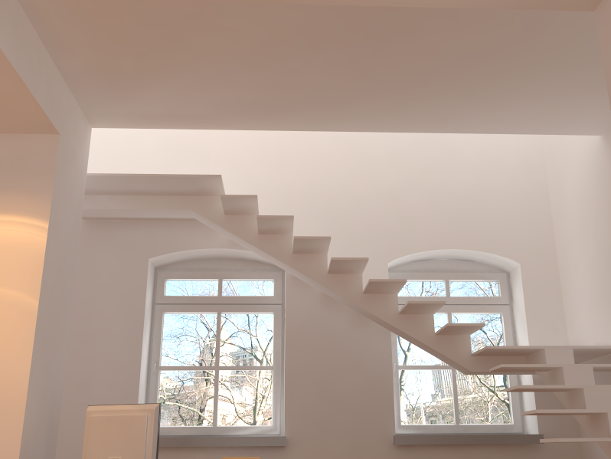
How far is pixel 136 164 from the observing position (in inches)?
268

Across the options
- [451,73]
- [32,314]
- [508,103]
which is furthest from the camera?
[508,103]

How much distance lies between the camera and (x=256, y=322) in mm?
8462

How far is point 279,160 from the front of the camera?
687 centimetres

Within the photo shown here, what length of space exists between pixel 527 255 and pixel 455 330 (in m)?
1.62

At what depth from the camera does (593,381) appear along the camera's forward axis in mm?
4876

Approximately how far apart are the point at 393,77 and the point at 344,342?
8.63 feet

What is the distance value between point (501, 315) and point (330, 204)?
2.05 m

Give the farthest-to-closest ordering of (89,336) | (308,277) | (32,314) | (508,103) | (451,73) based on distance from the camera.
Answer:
1. (89,336)
2. (308,277)
3. (508,103)
4. (451,73)
5. (32,314)

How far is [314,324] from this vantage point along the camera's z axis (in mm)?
6364

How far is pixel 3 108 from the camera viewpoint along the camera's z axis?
442cm

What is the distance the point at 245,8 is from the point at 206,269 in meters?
3.34

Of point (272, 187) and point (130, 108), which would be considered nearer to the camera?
point (130, 108)

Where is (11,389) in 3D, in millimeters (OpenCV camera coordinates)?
(-1811, 987, 4240)

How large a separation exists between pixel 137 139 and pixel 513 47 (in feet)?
12.9

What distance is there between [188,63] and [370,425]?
3515 mm

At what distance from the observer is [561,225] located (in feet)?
21.5

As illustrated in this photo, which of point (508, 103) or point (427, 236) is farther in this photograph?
point (427, 236)

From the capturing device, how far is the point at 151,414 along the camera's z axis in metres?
4.23

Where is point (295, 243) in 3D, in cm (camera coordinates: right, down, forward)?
(-8, 11, 557)

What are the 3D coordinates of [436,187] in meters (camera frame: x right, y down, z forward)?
(1.33, -0.43, 6.84)

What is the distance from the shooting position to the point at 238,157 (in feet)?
22.5
